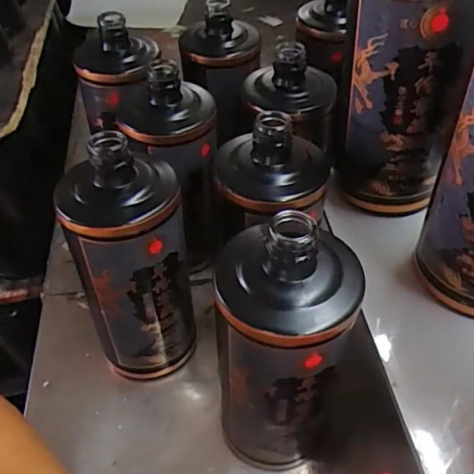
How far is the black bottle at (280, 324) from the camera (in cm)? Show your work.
Endpoints: (313, 218), (229, 448)
Actual size: about 15.2 cm
Apparent size = sqrt((313 - 229)^2 + (448 - 218)^2) = 245 px
Focal length: about 480 px
Distance = focal length * actual size / apparent size = 480 * 15.2 / 245 = 29.8 cm
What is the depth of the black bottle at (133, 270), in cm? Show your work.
Endpoints: (96, 134), (177, 370)
Actual size: about 18.2 cm
Apparent size = sqrt((177 - 96)^2 + (370 - 134)^2) = 250 px
Distance = focal length * actual size / apparent size = 480 * 18.2 / 250 = 34.9 cm
